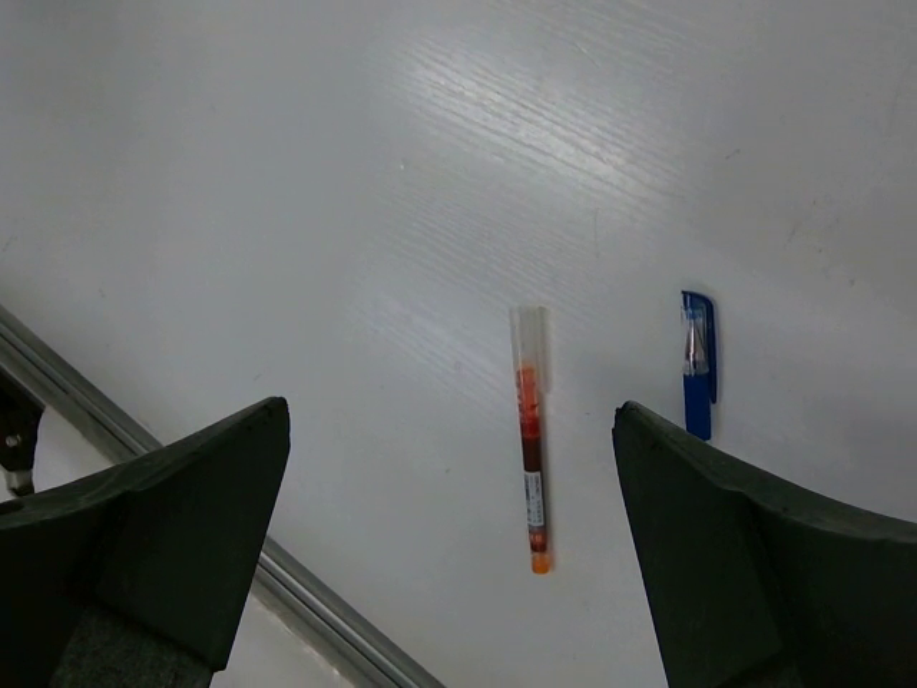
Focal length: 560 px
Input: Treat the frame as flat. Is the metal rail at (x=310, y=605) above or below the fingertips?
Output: In the frame, the metal rail at (x=310, y=605) is below the fingertips.
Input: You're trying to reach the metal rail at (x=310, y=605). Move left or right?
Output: Confirmed: left.
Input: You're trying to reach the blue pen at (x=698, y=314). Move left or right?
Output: Confirmed: right.
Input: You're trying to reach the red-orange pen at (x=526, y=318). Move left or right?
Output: Confirmed: right.
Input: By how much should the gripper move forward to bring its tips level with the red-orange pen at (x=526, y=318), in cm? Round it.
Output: Roughly 10 cm ahead of the tips.
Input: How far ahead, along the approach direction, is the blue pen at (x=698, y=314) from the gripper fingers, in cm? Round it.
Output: Close to 8 cm.
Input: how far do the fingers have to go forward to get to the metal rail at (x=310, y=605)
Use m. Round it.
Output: About 0.03 m along the axis.
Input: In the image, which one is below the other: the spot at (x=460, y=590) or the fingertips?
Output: In the image, the spot at (x=460, y=590) is below the fingertips.
